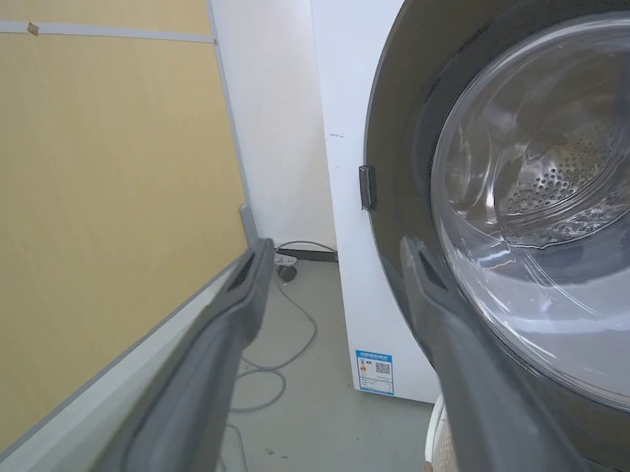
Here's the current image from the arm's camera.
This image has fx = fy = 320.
Question: how far away is pixel <253, 140> from the camera in this shot
Answer: 1.078 meters

Question: distance camera pixel <320, 410>
Answer: 0.669 meters

Question: Calculate the distance from pixel <320, 410> to pixel <594, 96>.
Answer: 0.698 meters

Question: What's the distance from my viewpoint to pixel <594, 96>?
Answer: 0.330 meters

Question: Find which of pixel <450, 69> and pixel <247, 379> lies farther from the camera.
Answer: Pixel <247, 379>

